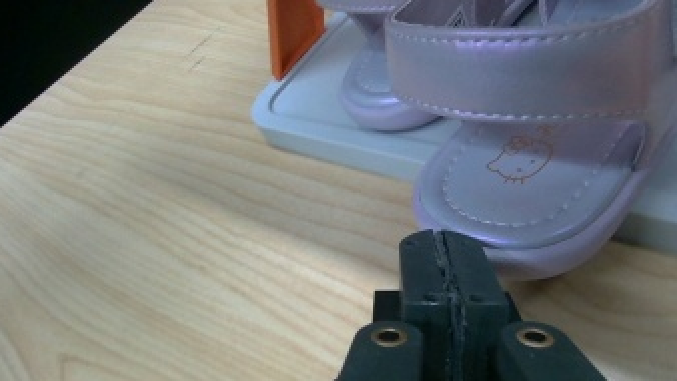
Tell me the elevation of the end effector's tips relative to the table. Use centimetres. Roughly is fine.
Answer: 2
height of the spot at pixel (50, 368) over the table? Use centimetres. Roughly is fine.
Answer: 0
